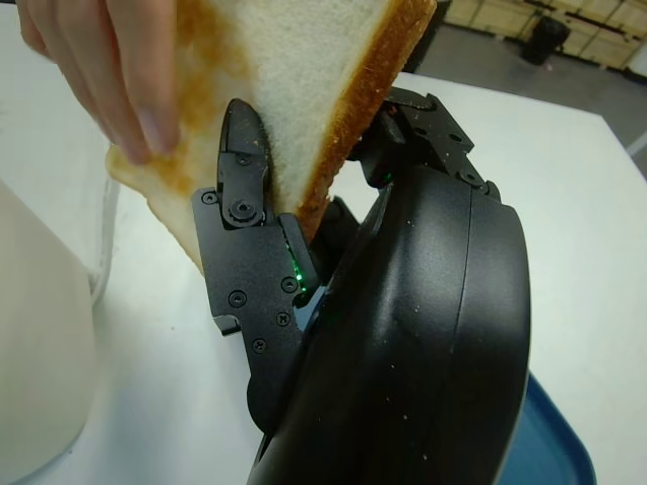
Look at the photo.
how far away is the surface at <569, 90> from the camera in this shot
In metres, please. Approximately 2.93 meters
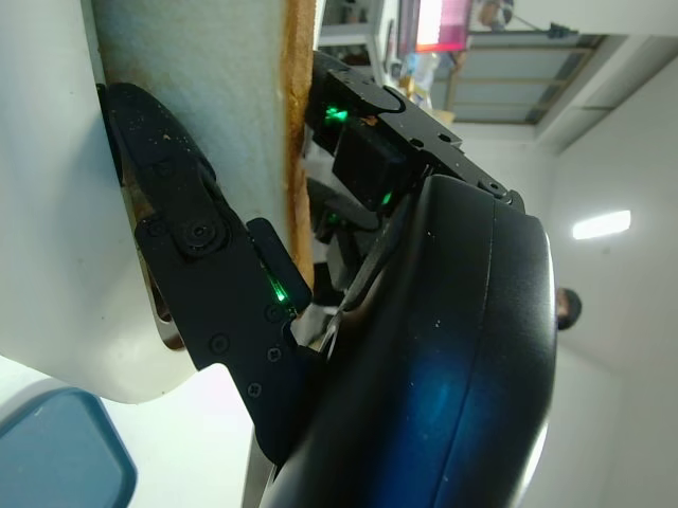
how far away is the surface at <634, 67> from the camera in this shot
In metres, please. Approximately 3.10 meters
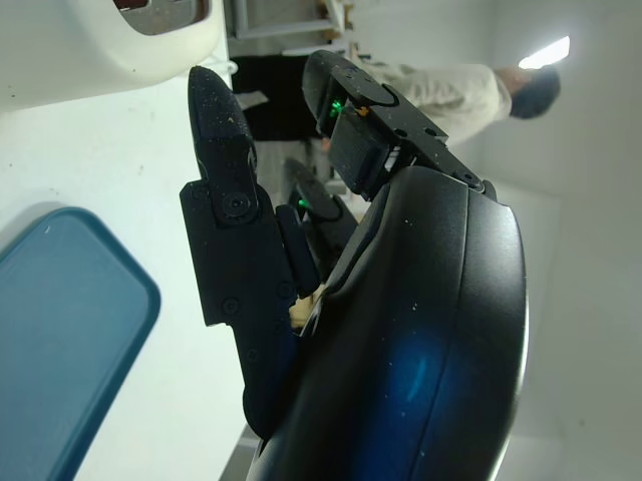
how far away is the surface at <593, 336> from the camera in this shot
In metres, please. Approximately 2.95 meters
